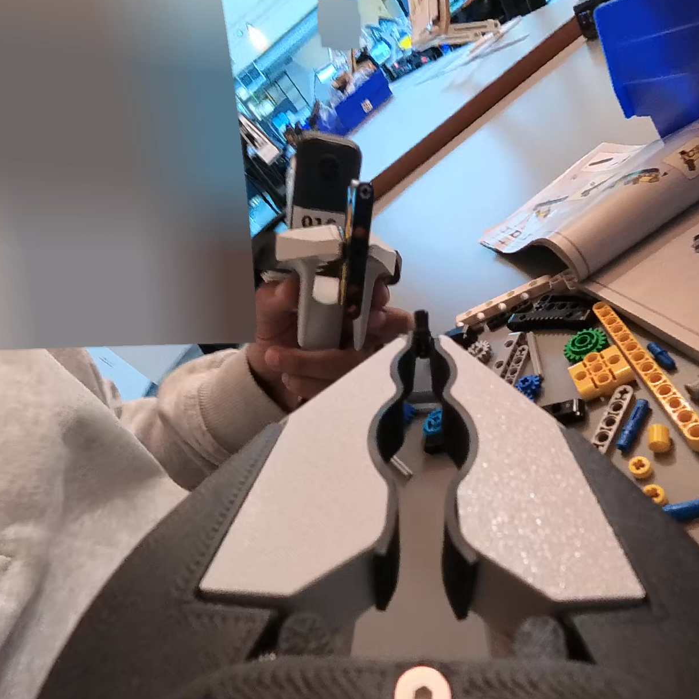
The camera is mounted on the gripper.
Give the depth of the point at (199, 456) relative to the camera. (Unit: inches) 14.5 in
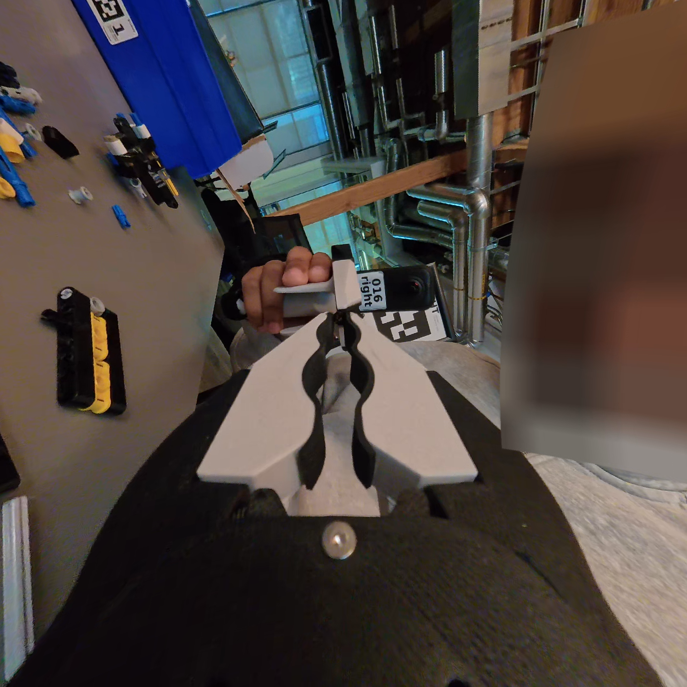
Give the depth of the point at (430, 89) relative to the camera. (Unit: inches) 127.5 in
